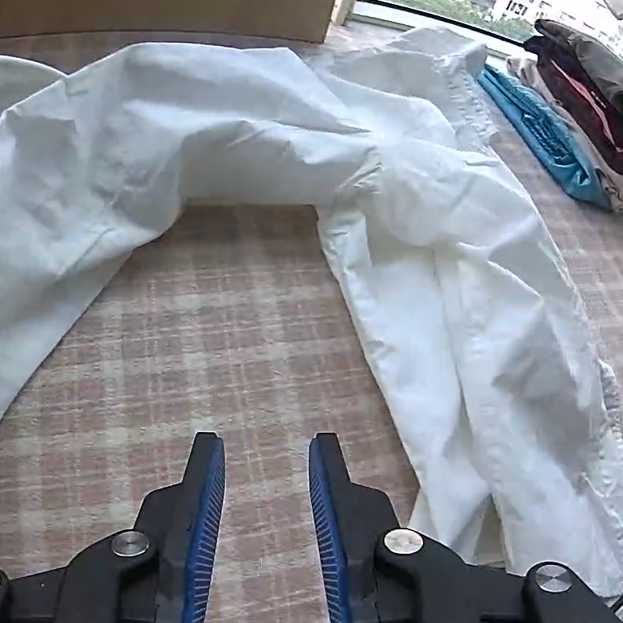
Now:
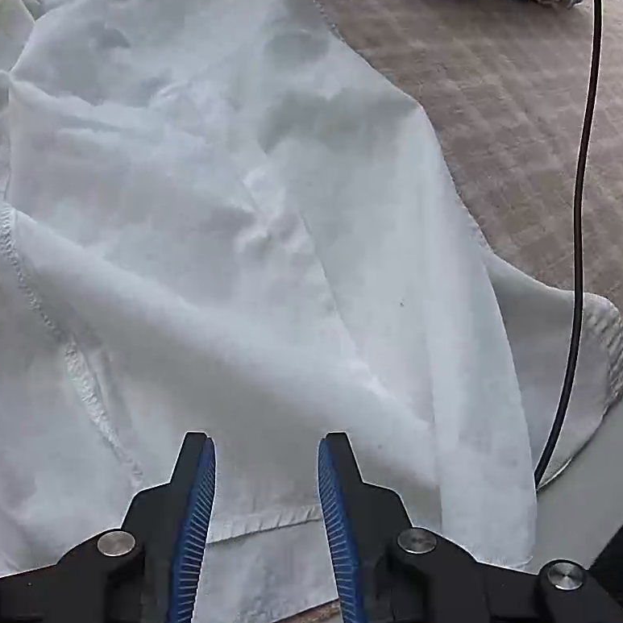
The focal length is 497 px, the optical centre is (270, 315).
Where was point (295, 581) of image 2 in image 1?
hidden
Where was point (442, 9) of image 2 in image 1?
[597, 223]
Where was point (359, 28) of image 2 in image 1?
hidden
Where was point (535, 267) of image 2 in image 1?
out of view
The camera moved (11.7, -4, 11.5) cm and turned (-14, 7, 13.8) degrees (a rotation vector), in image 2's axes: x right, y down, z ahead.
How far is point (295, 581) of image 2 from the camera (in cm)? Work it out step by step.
Same point in image 1: hidden, so can't triangulate
Depth ≈ 16.6 cm
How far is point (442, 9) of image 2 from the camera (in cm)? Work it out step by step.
Same point in image 1: (597, 223)
Lens distortion: too large to triangulate
Depth ≈ 32.4 cm
